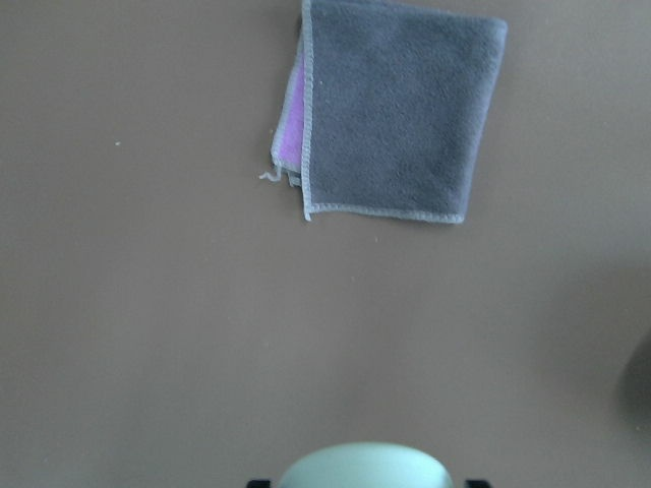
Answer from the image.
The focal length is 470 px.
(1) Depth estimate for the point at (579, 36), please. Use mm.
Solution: roughly 264mm
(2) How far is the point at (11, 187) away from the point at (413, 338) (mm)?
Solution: roughly 311mm
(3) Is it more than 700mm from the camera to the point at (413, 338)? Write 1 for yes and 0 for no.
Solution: 0
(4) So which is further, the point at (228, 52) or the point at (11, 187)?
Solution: the point at (11, 187)
